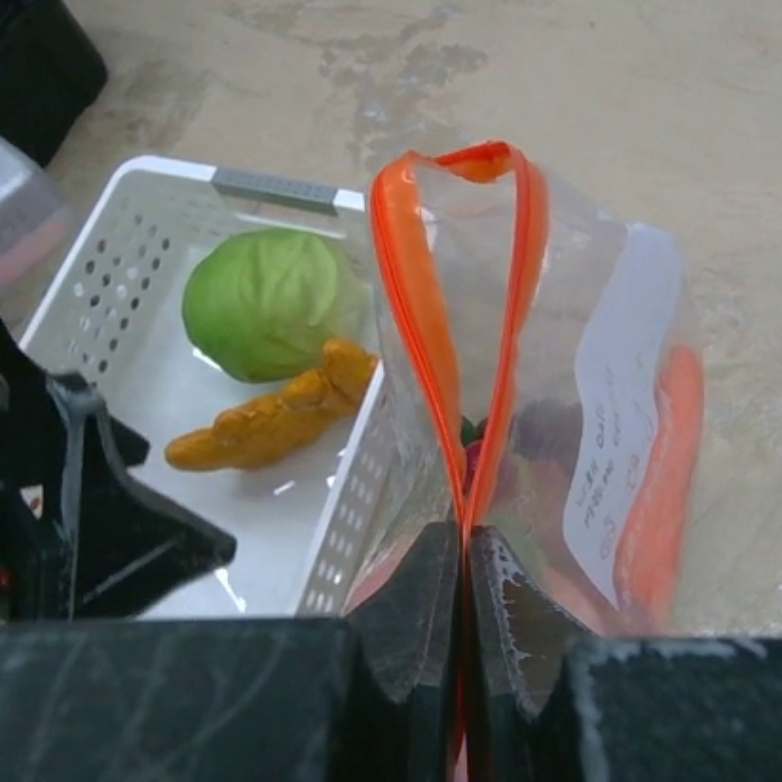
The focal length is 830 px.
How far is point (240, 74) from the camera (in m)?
0.62
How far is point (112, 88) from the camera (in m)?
0.64
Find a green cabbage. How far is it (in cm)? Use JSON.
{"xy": [276, 297], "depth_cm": 43.2}
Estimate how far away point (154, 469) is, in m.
0.50
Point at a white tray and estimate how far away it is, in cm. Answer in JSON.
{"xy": [293, 507], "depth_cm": 47.5}
